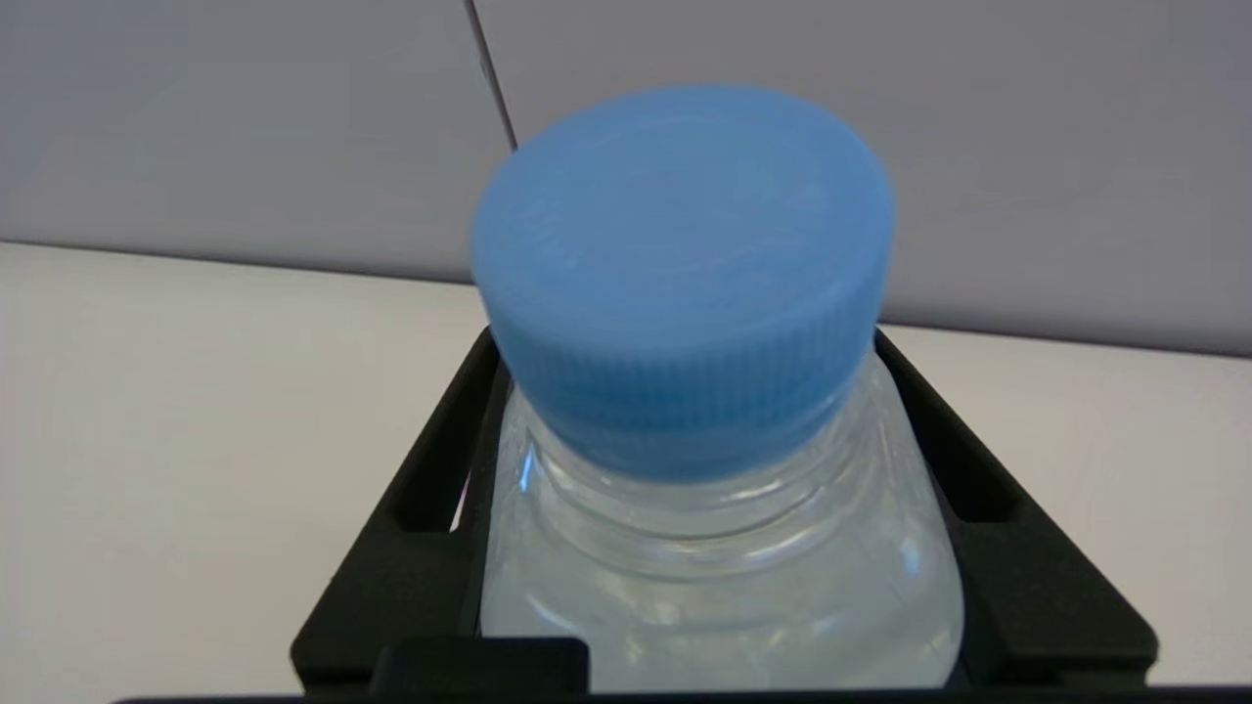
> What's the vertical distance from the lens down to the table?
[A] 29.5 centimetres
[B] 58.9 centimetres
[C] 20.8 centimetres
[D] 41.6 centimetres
C
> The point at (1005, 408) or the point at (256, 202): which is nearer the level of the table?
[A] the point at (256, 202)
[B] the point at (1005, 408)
B
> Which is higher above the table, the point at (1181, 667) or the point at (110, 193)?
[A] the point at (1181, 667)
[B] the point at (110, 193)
B
